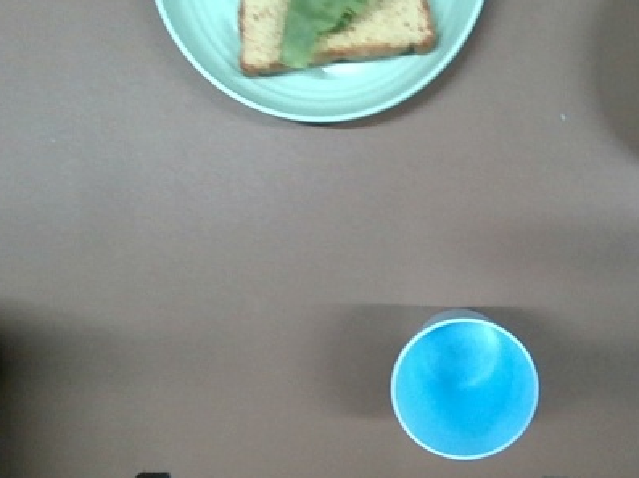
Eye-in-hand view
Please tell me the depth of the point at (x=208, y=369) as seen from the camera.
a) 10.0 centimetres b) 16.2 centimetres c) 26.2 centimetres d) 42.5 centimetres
d) 42.5 centimetres

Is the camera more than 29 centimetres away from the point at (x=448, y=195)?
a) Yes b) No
a) Yes

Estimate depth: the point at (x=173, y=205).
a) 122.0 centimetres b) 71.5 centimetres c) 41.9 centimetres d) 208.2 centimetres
c) 41.9 centimetres

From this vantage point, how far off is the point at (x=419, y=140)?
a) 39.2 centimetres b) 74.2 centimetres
a) 39.2 centimetres

